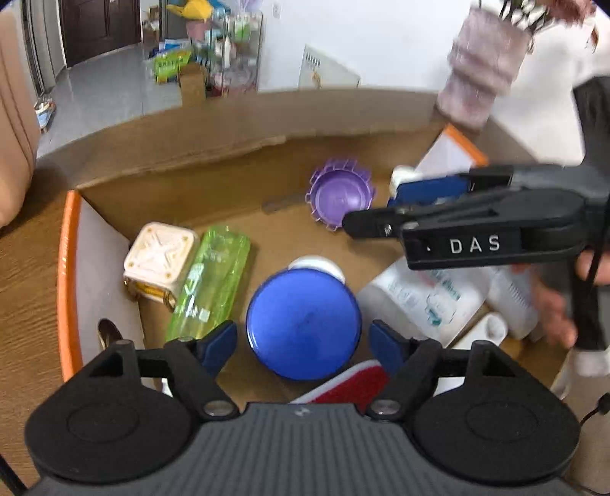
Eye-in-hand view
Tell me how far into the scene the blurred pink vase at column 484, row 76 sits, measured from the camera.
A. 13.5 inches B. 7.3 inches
A. 13.5 inches
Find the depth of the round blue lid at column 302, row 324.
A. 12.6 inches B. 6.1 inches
B. 6.1 inches
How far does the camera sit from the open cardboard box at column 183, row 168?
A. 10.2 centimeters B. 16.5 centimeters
B. 16.5 centimeters
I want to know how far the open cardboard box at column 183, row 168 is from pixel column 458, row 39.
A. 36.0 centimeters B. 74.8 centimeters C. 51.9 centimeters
C. 51.9 centimeters
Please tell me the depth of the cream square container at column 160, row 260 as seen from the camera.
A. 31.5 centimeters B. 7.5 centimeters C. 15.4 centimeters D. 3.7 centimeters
C. 15.4 centimeters
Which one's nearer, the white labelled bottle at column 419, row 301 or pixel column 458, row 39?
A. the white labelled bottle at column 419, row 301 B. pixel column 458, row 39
A. the white labelled bottle at column 419, row 301
